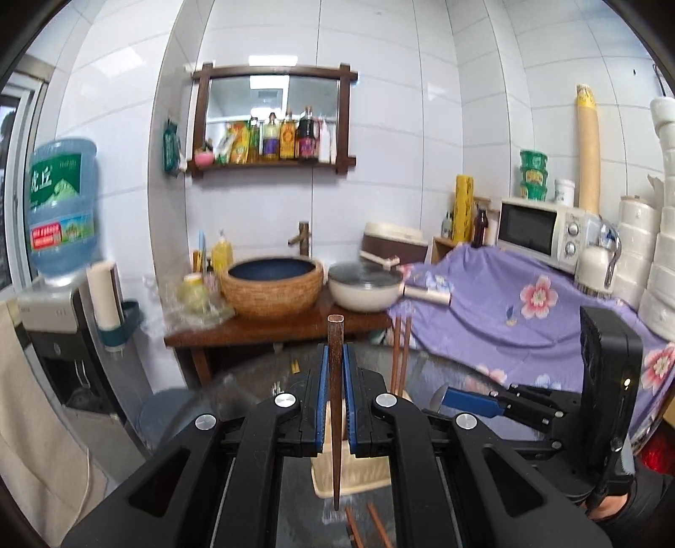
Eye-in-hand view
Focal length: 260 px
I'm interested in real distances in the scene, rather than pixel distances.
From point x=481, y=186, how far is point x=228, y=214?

130.2 cm

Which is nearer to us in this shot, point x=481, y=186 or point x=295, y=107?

Point x=295, y=107

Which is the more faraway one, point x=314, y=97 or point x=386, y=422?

Point x=314, y=97

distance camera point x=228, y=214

106.7 cm

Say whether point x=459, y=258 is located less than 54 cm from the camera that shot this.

No

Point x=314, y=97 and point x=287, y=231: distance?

67.8 cm

